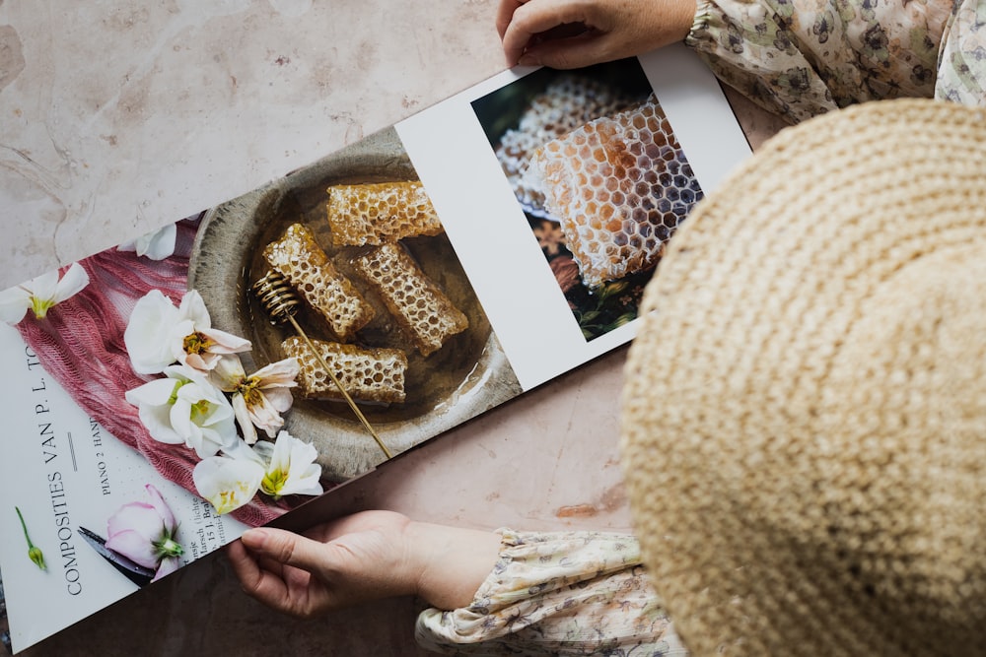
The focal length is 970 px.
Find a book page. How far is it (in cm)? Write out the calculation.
Location: (509, 226)
Endpoints: (473, 282), (698, 60)
Size in the image = sqrt((698 - 473)^2 + (282 - 60)^2) = 316 px
Actual size ≈ 23.0 cm
Distance from the camera = focal length * actual size / size in the image = 970 * 23.0 / 316 = 70.6 cm
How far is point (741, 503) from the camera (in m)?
0.446
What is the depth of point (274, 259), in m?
0.690
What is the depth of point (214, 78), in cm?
72.5
